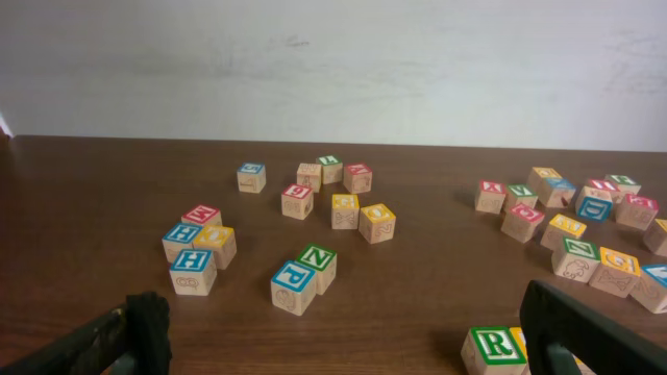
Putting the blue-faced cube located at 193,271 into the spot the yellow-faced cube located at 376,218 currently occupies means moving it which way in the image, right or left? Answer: right
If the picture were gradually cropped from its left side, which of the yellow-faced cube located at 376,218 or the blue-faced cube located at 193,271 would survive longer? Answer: the yellow-faced cube
